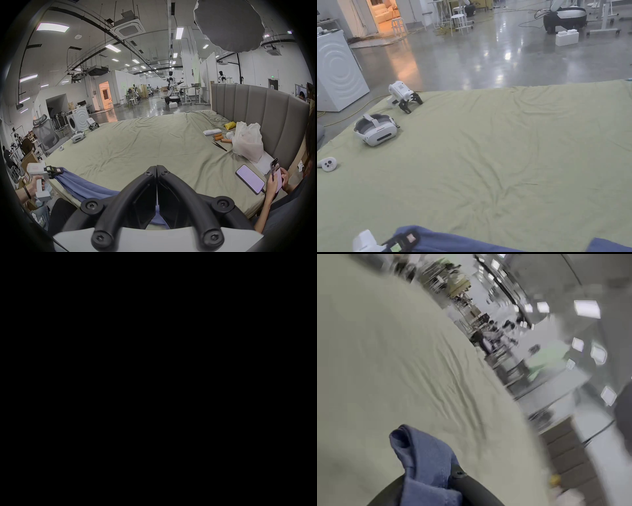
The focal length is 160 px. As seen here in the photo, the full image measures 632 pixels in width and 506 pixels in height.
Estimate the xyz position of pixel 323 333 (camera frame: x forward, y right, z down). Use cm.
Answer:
(16.7, -22.9, -8.2)

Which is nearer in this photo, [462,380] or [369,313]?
[369,313]

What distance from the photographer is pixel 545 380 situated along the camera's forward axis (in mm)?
3768

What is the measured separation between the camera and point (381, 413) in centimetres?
19.6

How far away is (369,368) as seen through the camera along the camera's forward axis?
22.2 cm

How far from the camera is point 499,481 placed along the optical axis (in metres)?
0.352

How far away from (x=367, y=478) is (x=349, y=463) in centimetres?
2.6

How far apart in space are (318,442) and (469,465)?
268mm

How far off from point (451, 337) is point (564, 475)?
4.039 ft

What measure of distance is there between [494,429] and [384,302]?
54.7 cm

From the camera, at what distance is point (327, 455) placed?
0.100 meters

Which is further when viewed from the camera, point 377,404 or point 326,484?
point 377,404

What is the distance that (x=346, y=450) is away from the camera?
0.122 meters

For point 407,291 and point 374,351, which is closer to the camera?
point 374,351

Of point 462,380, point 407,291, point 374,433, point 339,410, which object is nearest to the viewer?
point 339,410

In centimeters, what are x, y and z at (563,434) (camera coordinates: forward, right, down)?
(125.5, 81.5, 45.0)

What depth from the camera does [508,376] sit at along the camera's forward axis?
520.4 cm

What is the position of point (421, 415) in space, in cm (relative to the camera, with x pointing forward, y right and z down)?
(27.0, -9.3, 6.3)

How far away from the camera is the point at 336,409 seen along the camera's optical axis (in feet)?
0.449

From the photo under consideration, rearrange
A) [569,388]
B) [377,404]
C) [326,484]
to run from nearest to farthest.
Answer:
[326,484], [377,404], [569,388]

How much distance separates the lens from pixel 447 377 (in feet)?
1.510

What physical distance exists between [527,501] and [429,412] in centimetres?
44.1

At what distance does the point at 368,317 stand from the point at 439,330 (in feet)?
1.385
